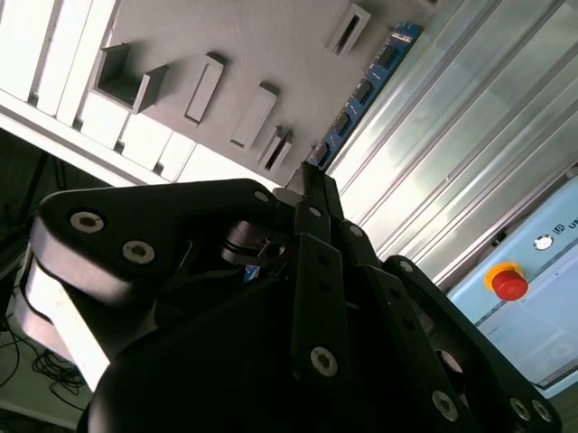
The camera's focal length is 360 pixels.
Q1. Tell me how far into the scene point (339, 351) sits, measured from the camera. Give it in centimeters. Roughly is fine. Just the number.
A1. 7

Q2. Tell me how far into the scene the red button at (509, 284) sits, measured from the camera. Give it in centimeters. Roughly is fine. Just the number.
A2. 33

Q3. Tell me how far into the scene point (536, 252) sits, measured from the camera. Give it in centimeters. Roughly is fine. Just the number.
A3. 34

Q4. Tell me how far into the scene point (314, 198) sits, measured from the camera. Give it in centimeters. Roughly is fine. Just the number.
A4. 14

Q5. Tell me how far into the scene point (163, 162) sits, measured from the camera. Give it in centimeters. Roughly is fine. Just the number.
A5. 34

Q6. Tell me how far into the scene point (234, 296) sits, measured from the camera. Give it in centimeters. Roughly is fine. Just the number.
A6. 8

